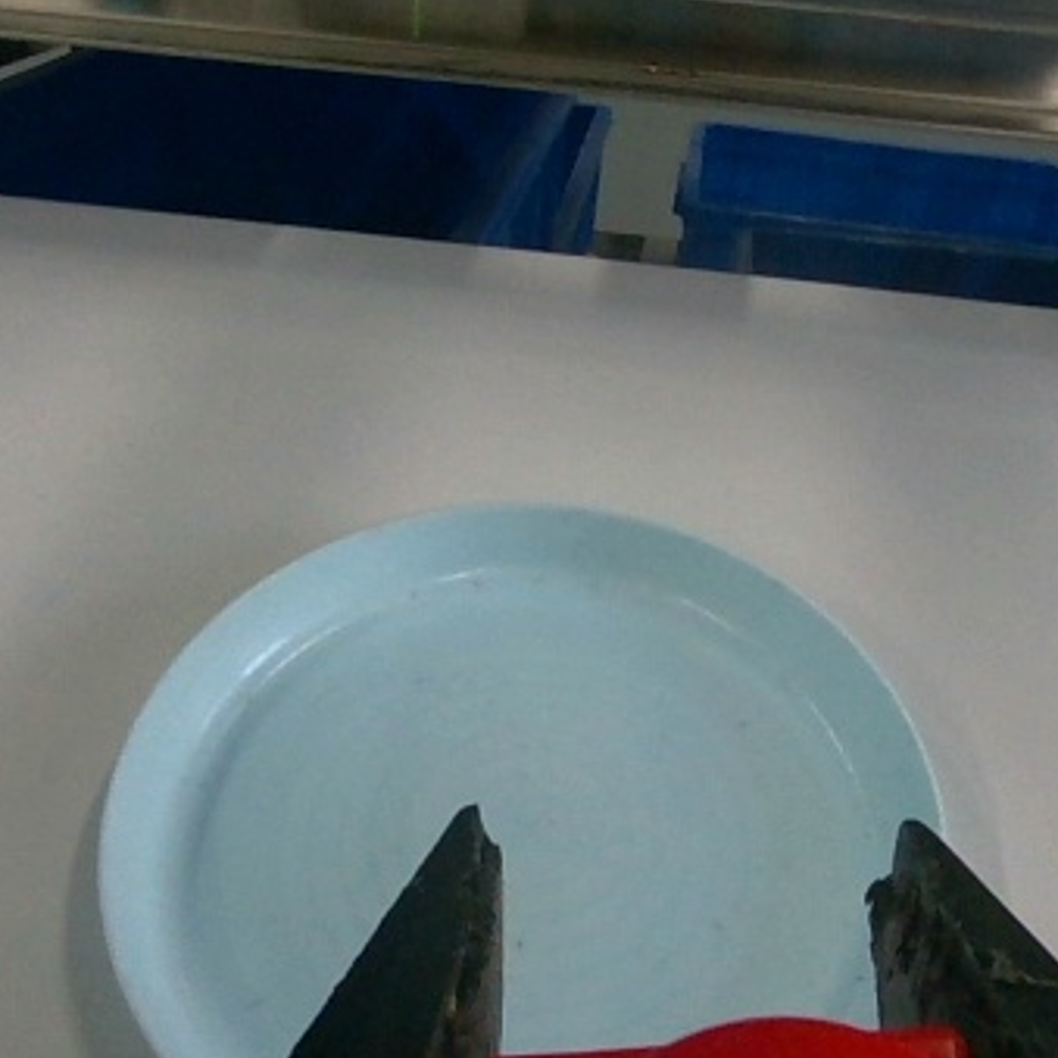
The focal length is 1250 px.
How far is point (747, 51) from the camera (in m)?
0.394
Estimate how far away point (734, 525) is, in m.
0.372
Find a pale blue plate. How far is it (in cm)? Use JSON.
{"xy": [694, 769], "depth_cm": 30.3}
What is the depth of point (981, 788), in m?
0.310
